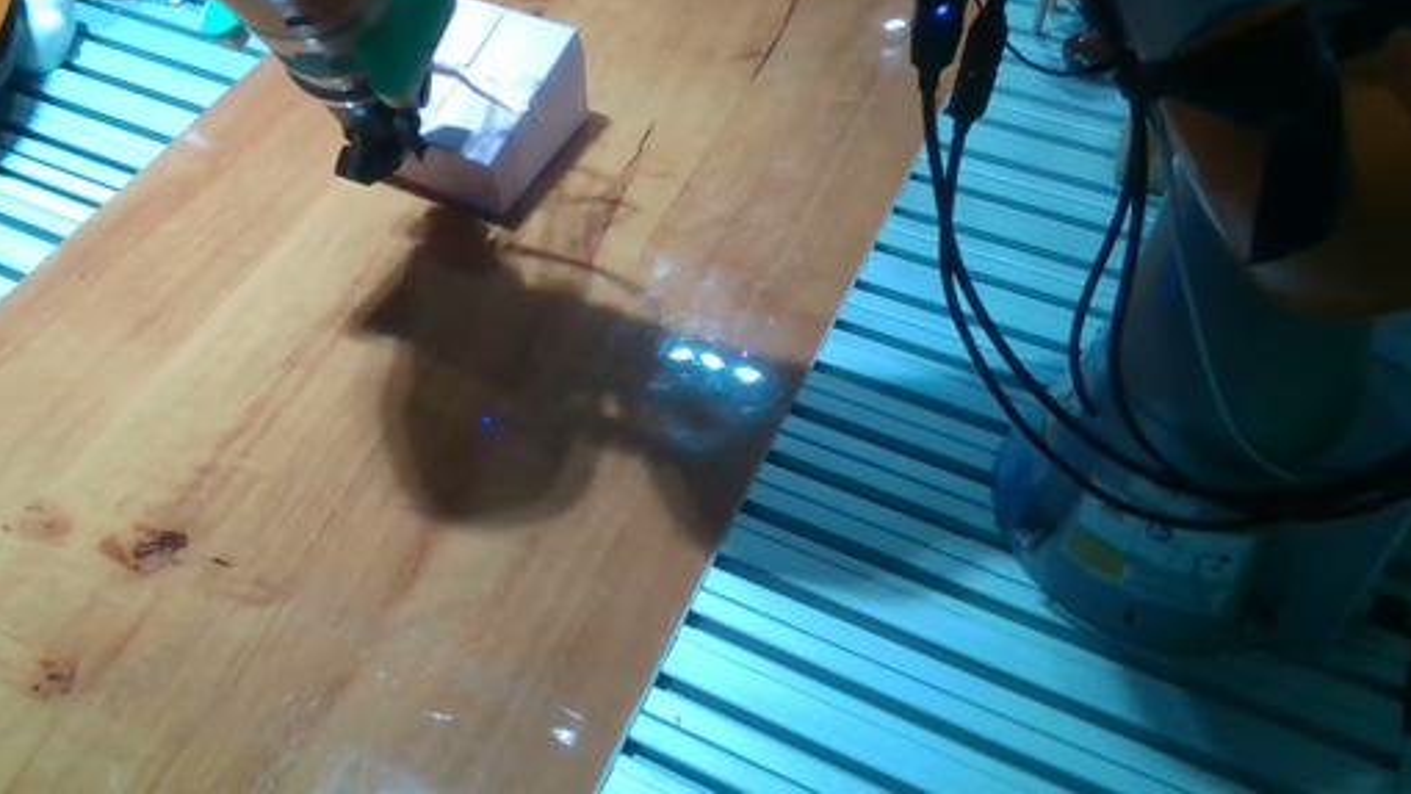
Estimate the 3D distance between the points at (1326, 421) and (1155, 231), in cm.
12.8
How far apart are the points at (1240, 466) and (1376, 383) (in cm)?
8.0
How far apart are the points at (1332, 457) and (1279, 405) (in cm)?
4.3
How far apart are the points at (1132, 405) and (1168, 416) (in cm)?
2.0
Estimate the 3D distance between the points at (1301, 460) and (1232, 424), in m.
0.040
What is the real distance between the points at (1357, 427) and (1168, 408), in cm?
9.2
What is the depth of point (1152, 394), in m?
0.676
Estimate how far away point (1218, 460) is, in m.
0.664
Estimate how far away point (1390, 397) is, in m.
0.662
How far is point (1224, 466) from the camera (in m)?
0.665
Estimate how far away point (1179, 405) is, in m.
0.666
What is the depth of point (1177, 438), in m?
0.671
